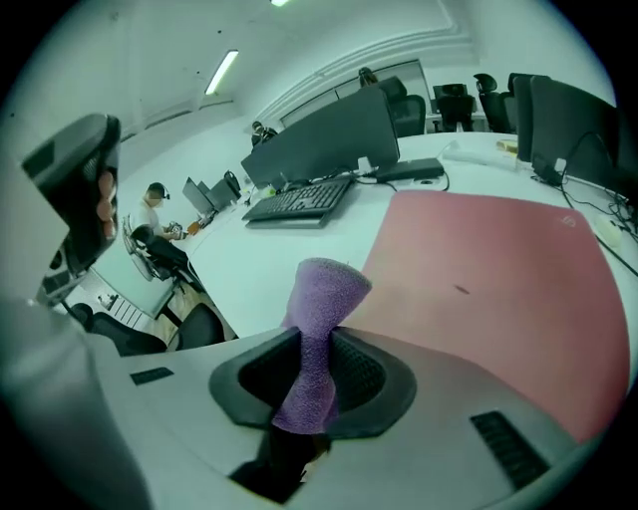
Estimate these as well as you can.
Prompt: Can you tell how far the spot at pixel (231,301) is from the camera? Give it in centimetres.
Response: 28.0 cm

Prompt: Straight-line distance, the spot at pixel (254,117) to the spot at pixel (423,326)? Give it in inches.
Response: 201.6 in

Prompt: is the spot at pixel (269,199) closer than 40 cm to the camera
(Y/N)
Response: N

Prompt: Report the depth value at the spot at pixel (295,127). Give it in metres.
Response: 0.459 m

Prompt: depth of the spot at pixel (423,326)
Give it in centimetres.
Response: 12.6 cm

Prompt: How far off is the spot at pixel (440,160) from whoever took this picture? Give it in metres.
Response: 0.355 m

